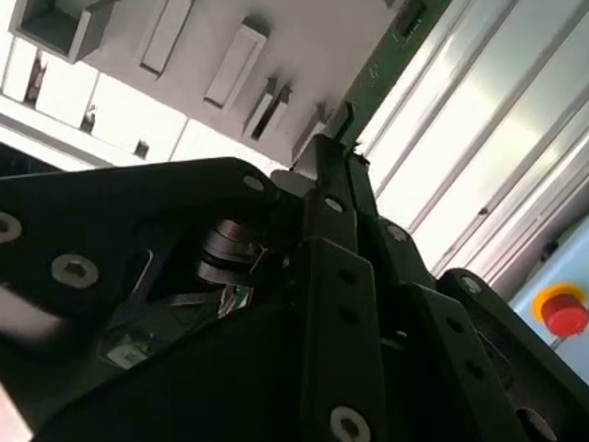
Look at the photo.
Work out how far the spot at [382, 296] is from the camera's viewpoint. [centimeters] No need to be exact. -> It's 11 cm away.
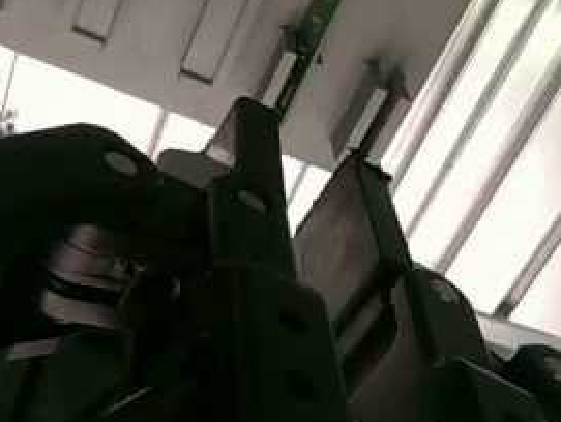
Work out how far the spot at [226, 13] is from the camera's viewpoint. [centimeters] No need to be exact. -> It's 30 cm away.
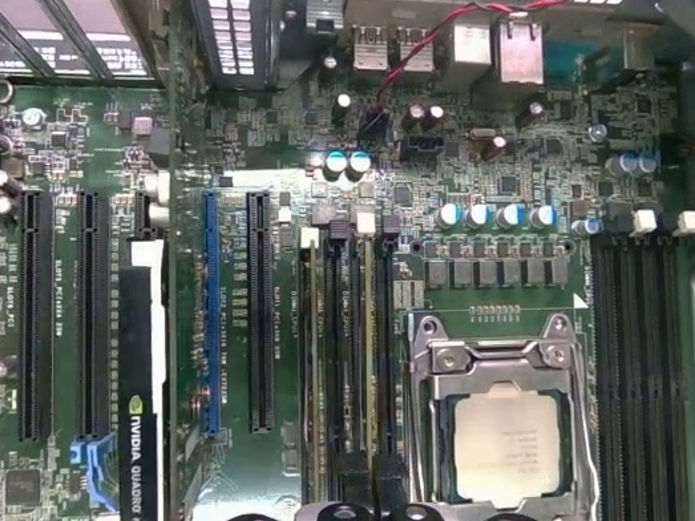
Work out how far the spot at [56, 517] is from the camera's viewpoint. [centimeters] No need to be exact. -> It's 19 cm away.
